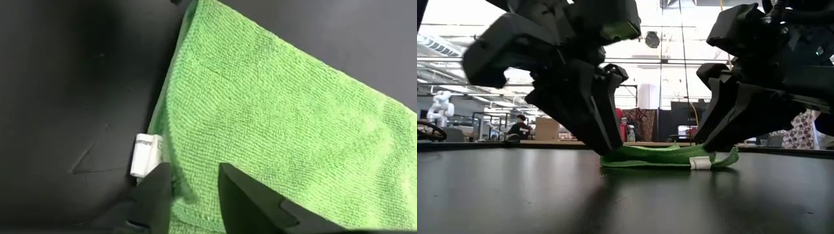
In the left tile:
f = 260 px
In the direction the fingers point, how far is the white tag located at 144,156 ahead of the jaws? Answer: 17 millimeters
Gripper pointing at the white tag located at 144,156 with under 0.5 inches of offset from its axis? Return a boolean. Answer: False
